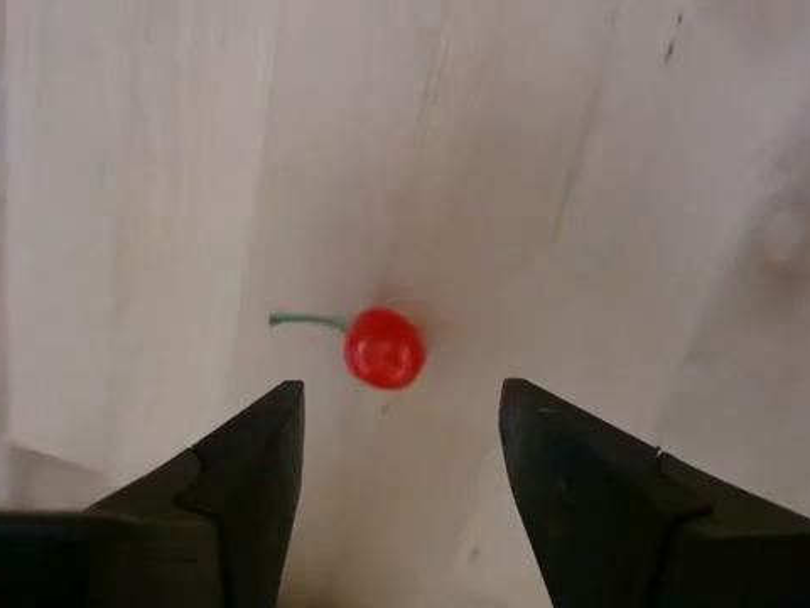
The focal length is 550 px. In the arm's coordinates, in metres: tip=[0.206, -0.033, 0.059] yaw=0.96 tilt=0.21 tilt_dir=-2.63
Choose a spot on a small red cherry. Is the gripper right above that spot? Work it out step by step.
Small red cherry: at (382, 348)
Where the gripper would land: (407, 332)
Error right in the picture ≈ -0.007 m
Error up in the picture ≈ -0.005 m
Picture right, in the arm's axes = (cos(yaw), sin(yaw)) = (cos(0.96), sin(0.96)) = (0.574, 0.819)
Picture up, in the arm's axes = (-sin(yaw), cos(yaw)) = (-0.819, 0.574)
Move = error right × picture right + error up × picture up = -0.007 × (0.574, 0.819) + (-0.005) × (-0.819, 0.574) = (0.000, -0.009) m
Target = tip + move = (0.206, -0.033) + (0.000, -0.009) = (0.206, -0.042) m
Distance to move = √(0.000² + (-0.009)²) = 0.009 m
Lined up (within 0.02 m)? 0.009 < 0.02, so yes
